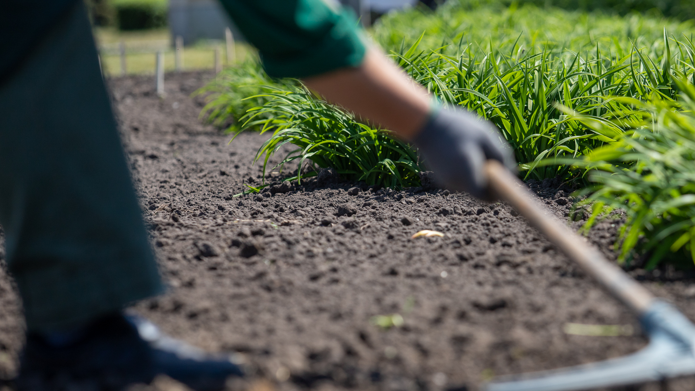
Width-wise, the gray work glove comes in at 0.12 m.
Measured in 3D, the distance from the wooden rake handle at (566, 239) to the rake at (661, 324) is 0.15 m.
